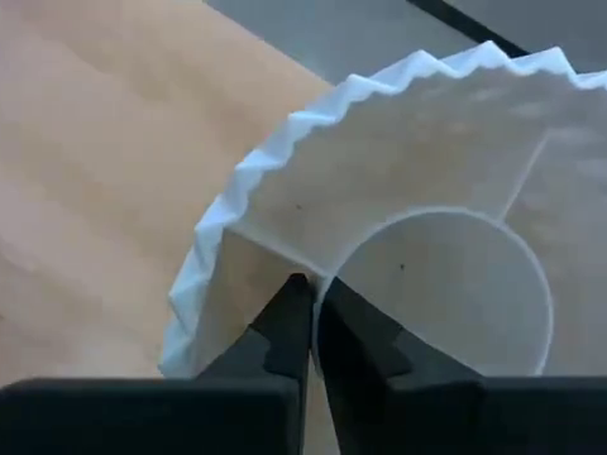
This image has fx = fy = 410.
**Please estimate how far the spot at (266, 78) lies from the spot at (23, 32).
a. 65.9 cm b. 15.8 cm c. 32.2 cm**
b.

**Estimate depth: the spot at (515, 345).
a. 14.5 cm b. 1.8 cm c. 7.2 cm d. 3.6 cm**
a.

**Between the spot at (515, 345) and the spot at (13, 120), what's the distance?
a. 10.1 cm b. 14.4 cm c. 29.1 cm d. 20.4 cm**
c.

**Estimate how far from the lens the spot at (157, 209) is.
a. 115.7 cm b. 248.8 cm c. 25.0 cm d. 53.8 cm**
c.

